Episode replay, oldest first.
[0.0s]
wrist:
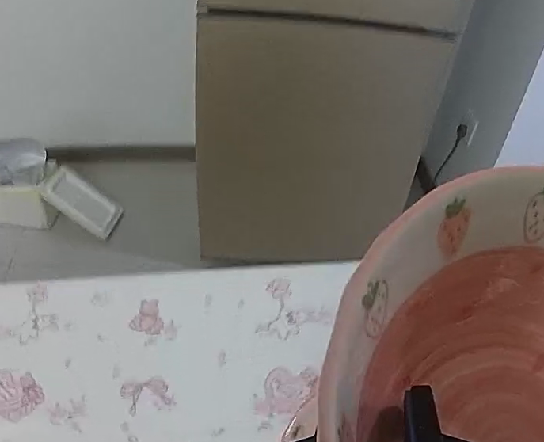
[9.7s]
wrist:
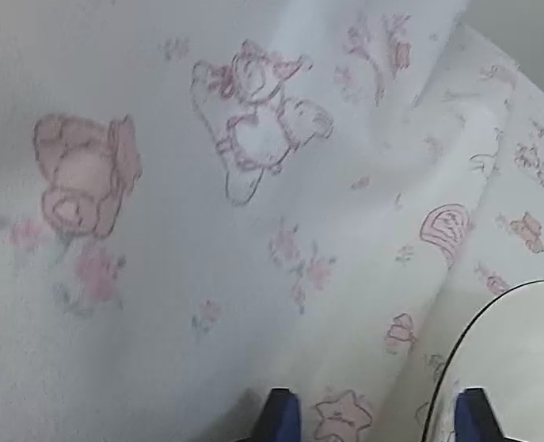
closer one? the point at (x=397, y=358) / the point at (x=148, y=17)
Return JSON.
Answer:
{"value": "point at (x=148, y=17)"}
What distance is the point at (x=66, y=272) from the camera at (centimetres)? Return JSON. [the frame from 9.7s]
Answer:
{"value_cm": 8.3}
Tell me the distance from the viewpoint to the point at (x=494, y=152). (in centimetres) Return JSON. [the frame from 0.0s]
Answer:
{"value_cm": 119.4}
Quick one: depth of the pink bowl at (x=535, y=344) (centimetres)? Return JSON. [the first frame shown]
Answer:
{"value_cm": 12.6}
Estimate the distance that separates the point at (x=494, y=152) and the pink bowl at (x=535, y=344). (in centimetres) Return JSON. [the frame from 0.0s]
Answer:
{"value_cm": 120.3}
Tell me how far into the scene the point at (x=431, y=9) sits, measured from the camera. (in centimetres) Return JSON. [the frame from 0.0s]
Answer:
{"value_cm": 85.2}
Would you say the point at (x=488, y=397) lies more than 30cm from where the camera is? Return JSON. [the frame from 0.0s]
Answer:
{"value": false}
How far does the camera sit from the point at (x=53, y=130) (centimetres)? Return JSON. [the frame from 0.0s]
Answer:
{"value_cm": 156.9}
